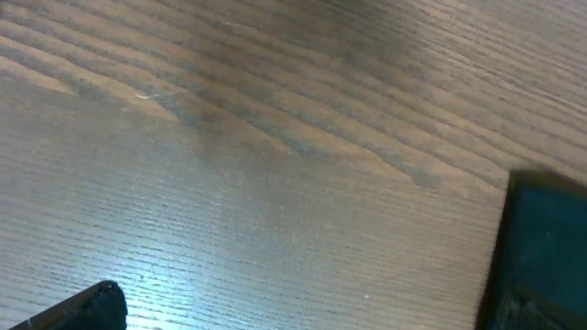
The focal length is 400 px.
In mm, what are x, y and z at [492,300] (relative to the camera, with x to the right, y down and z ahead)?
(146, 99, 283)

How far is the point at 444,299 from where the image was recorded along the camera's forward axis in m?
0.28

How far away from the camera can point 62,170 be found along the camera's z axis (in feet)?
0.77

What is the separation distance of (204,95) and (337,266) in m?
0.14

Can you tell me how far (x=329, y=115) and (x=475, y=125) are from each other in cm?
10.9

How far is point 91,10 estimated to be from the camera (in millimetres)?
236

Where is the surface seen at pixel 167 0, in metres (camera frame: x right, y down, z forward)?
(-0.077, -0.101, 0.243)

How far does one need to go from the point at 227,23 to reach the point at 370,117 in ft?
0.36

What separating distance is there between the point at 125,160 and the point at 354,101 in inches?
5.86

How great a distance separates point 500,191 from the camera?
284 mm

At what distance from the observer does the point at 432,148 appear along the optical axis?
274 mm

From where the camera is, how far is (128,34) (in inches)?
9.42

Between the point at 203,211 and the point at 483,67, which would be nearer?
the point at 203,211

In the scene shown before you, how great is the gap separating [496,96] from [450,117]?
0.04 metres

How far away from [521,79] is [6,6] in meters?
0.34

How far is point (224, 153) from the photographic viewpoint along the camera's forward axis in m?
0.25

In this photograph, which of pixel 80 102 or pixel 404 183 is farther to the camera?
pixel 404 183

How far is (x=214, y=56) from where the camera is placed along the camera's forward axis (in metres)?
0.25

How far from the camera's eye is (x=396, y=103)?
0.884 feet

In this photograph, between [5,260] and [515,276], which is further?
[515,276]

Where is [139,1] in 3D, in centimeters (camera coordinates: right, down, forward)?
(-9.3, -9.9, 24.0)
